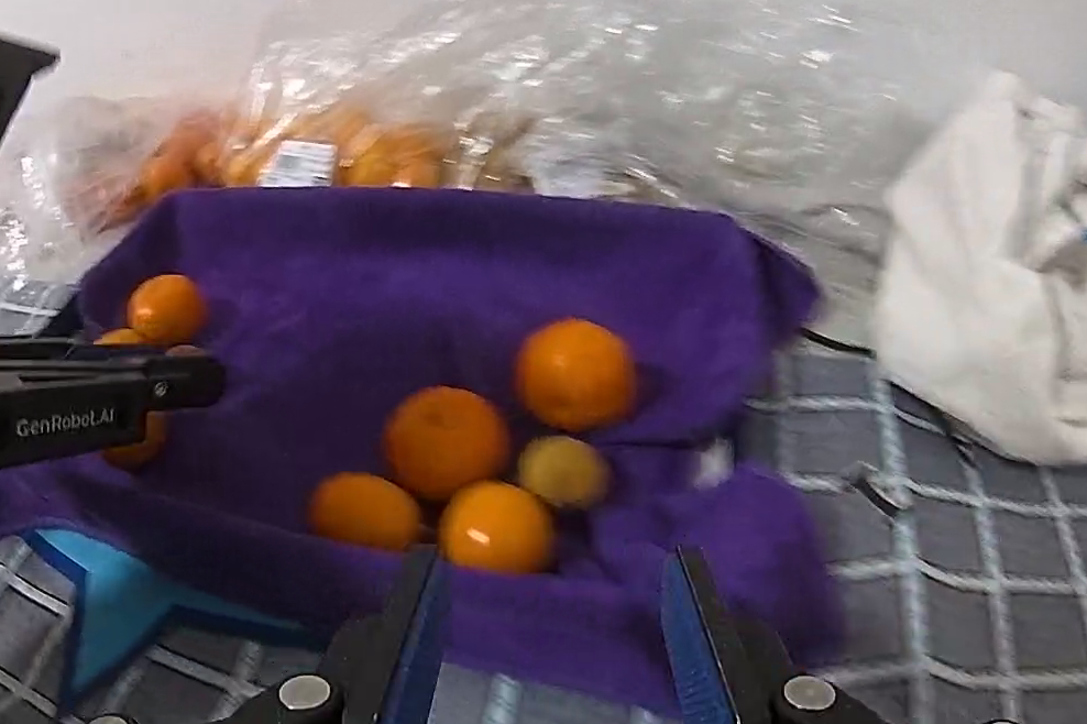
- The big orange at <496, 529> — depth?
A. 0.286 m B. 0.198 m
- B.
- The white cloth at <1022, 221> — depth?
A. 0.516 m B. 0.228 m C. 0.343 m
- B.
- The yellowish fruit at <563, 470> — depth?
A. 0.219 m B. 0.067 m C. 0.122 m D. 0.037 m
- A.
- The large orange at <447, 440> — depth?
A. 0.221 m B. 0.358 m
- A.
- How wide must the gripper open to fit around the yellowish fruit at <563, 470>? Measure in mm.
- 30 mm
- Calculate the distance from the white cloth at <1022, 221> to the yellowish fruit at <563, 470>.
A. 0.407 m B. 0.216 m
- B.
